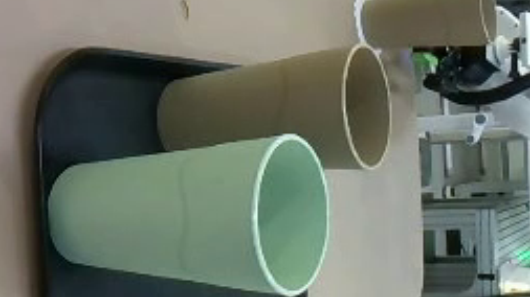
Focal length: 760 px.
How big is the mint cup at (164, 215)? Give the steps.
Actual size ≈ 17.1 cm
Edges: (49, 215), (327, 215)
Size in pixels = 327 - 49 = 278 px
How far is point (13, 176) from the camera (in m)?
0.446
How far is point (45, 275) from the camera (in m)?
0.451
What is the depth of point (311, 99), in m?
0.486
